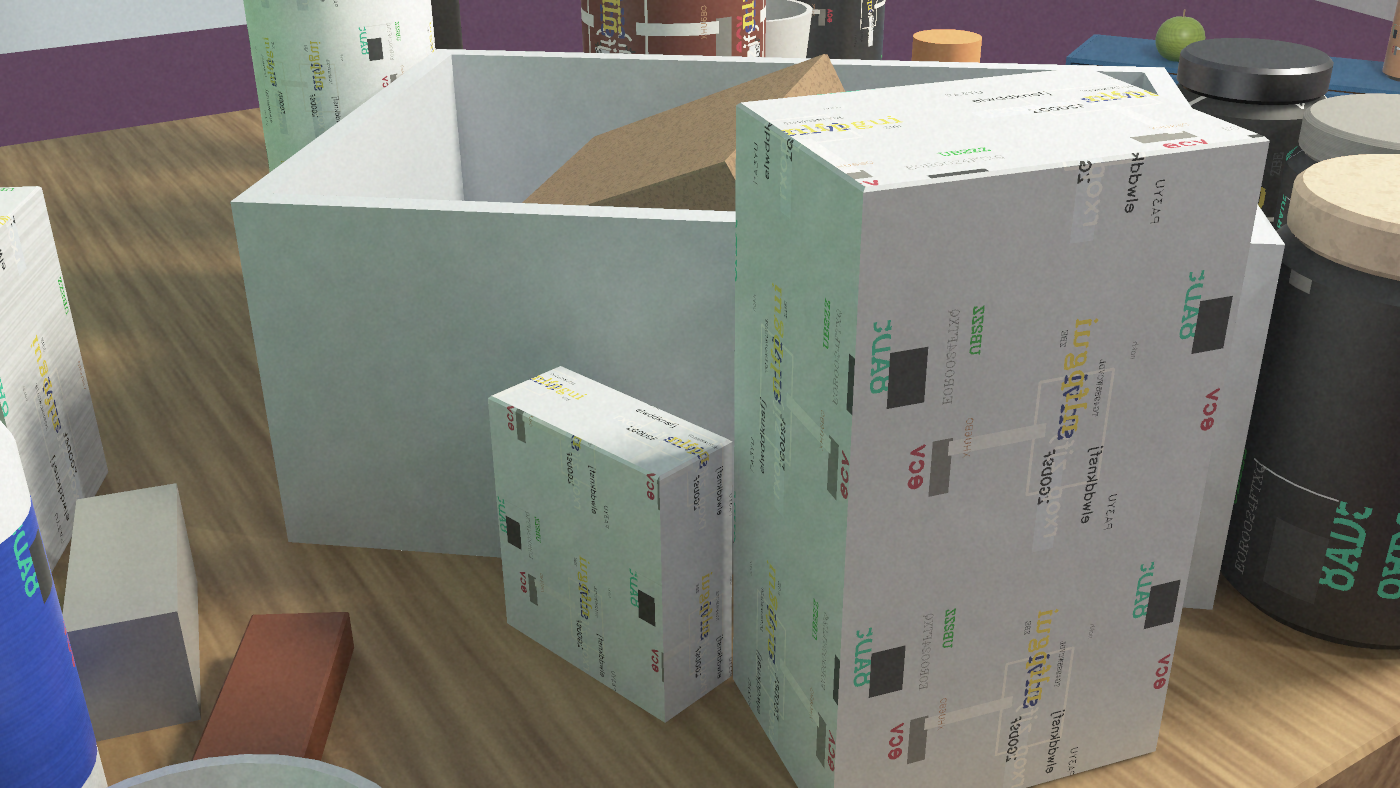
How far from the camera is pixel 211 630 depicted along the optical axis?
0.42m

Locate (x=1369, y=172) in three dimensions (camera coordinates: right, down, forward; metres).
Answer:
(0.191, -0.063, 0.390)

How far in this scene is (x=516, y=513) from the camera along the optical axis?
39.2cm

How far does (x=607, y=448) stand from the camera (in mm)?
355

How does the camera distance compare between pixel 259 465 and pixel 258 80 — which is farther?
pixel 258 80

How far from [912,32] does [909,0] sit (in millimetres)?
534

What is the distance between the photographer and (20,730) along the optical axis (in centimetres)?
31.4

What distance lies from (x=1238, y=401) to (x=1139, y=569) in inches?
3.35

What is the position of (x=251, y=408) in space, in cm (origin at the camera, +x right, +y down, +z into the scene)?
(-18.0, 0.6, 54.7)

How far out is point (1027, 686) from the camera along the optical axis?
1.104 ft

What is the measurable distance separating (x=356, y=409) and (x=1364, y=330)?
0.966 feet

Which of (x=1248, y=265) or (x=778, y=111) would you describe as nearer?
(x=778, y=111)

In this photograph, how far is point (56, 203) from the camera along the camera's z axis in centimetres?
77.4

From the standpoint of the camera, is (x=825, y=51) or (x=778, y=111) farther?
(x=825, y=51)

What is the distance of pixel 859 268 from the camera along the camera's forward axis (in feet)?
0.88

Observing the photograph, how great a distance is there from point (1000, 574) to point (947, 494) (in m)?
0.03

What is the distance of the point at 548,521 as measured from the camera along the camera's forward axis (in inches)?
15.05
